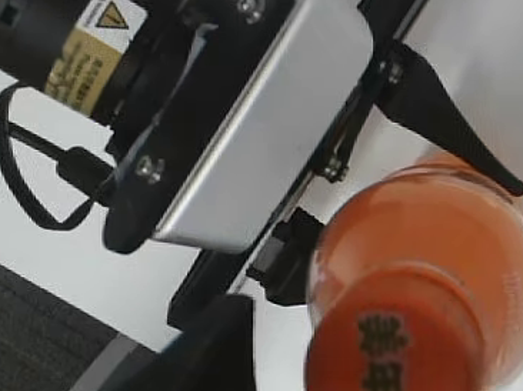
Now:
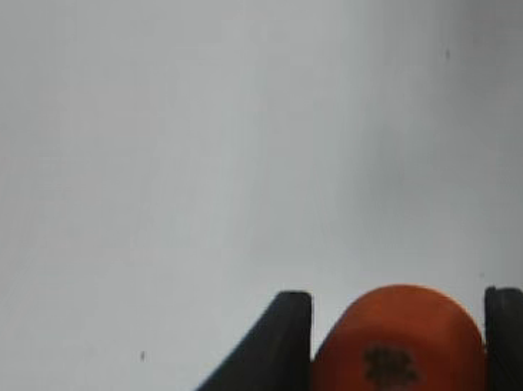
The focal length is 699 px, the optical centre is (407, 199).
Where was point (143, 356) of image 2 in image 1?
out of view
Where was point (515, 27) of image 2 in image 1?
out of view
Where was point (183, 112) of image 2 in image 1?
out of view
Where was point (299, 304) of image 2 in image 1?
on the gripper
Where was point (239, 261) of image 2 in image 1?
out of view
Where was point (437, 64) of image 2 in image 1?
out of view
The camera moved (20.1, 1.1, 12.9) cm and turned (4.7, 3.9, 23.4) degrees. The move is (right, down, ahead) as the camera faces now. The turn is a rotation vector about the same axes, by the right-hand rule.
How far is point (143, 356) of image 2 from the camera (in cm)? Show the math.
Match in image 1: out of view, so can't triangulate
Estimated depth ≈ 22.3 cm
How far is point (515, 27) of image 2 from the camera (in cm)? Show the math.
Match in image 1: out of view, so can't triangulate
Estimated depth ≈ 21.1 cm
